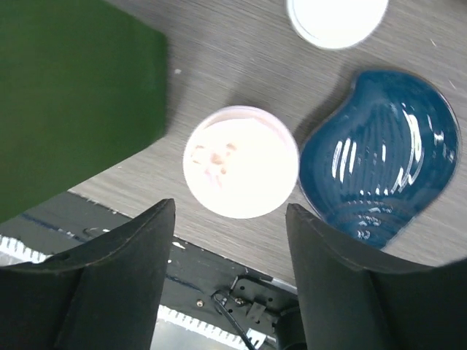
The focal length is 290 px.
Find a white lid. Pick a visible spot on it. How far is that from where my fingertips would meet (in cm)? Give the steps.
Where the fingertips would meet: pixel (229, 209), depth ≈ 14.9 cm
White lid: pixel (331, 25), depth ≈ 26.6 cm
Forward = object depth - fingertip depth = 26.6 - 14.9 = 11.7 cm
Right of the fingertips ≈ 9.4 cm
Down from the fingertips ≈ -15.8 cm
Straight-line distance = √(forward² + right² + down²) = √(11.7² + 9.4² + (-15.8)²) = 21.8 cm
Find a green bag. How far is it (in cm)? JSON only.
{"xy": [83, 67], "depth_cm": 16.9}
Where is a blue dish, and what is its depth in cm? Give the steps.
Position in the image: (381, 158)
Edges: (330, 116), (435, 197)
Apparent size = √((435 - 330)² + (197 - 116)²) = 133 px
Physical size ≈ 14.3 cm
Depth = focal length · physical size / apparent size = 290 · 14.3 / 133 = 31.2 cm
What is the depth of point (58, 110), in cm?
15.1
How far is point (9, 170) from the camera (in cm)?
12.3
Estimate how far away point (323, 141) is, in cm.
30.3
